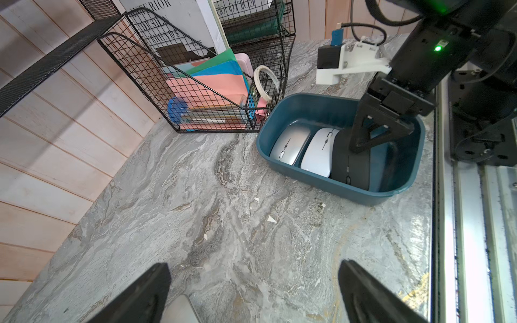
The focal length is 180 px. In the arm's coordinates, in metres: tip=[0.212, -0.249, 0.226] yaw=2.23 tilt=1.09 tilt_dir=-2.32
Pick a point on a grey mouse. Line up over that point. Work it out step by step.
Grey mouse: at (286, 150)
Where the gripper would land: (298, 285)
Gap right in the picture ≈ 0.008 m (measured in the arm's xy plane; from this camera angle, the point appears left of the landing spot)
Gap up in the picture ≈ 0.210 m
Picture right, in the arm's axes = (cos(yaw), sin(yaw)) = (cos(2.23), sin(2.23)) = (-0.612, 0.790)
Picture up, in the arm's axes = (-sin(yaw), cos(yaw)) = (-0.790, -0.612)
Move = gap right × picture right + gap up × picture up = 0.008 × (-0.612, 0.790) + 0.210 × (-0.790, -0.612) = (-0.171, -0.122) m
New position = tip + move = (0.212, -0.249) + (-0.171, -0.122) = (0.041, -0.371) m
Length of the move = √((-0.171)² + (-0.122)²) = 0.210 m
Lined up before the move (within 0.02 m)? 0.210 ≥ 0.02, so no
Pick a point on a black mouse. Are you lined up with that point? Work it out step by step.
Black mouse: at (350, 164)
Where the gripper would land: (298, 285)
Gap right in the picture ≈ 0.113 m
Gap up in the picture ≈ 0.163 m
Picture right, in the arm's axes = (cos(yaw), sin(yaw)) = (cos(2.23), sin(2.23)) = (-0.612, 0.790)
Picture up, in the arm's axes = (-sin(yaw), cos(yaw)) = (-0.790, -0.612)
Move = gap right × picture right + gap up × picture up = 0.113 × (-0.612, 0.790) + 0.163 × (-0.790, -0.612) = (-0.198, -0.010) m
New position = tip + move = (0.212, -0.249) + (-0.198, -0.010) = (0.014, -0.259) m
Length of the move = √((-0.198)² + (-0.010)²) = 0.198 m
Lined up (within 0.02 m)? 0.198 ≥ 0.02, so no
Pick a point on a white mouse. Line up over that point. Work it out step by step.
White mouse: at (316, 160)
Where the gripper would land: (298, 285)
Gap right in the picture ≈ 0.060 m
Gap up in the picture ≈ 0.177 m
Picture right, in the arm's axes = (cos(yaw), sin(yaw)) = (cos(2.23), sin(2.23)) = (-0.612, 0.790)
Picture up, in the arm's axes = (-sin(yaw), cos(yaw)) = (-0.790, -0.612)
Move = gap right × picture right + gap up × picture up = 0.060 × (-0.612, 0.790) + 0.177 × (-0.790, -0.612) = (-0.177, -0.061) m
New position = tip + move = (0.212, -0.249) + (-0.177, -0.061) = (0.035, -0.310) m
Length of the move = √((-0.177)² + (-0.061)²) = 0.187 m
Lined up before the move (within 0.02 m)? 0.187 ≥ 0.02, so no
